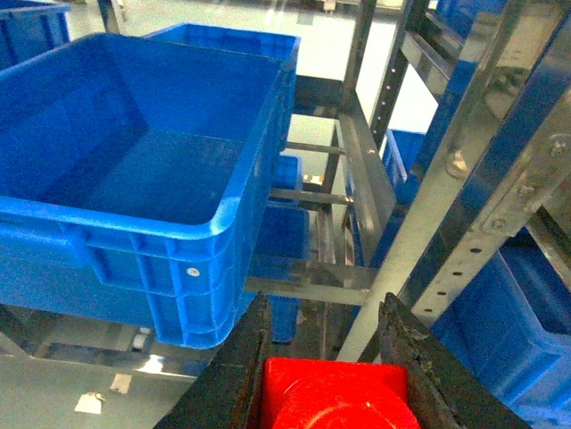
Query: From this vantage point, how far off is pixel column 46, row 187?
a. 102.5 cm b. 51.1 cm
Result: b
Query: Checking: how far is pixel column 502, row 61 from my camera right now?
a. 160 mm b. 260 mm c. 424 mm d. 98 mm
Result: b
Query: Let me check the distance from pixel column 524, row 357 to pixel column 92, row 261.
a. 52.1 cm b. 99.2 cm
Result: a
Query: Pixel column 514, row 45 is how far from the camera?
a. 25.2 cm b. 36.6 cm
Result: a
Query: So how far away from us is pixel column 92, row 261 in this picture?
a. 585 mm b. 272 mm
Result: b
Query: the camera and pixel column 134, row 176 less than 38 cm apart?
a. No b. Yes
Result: a
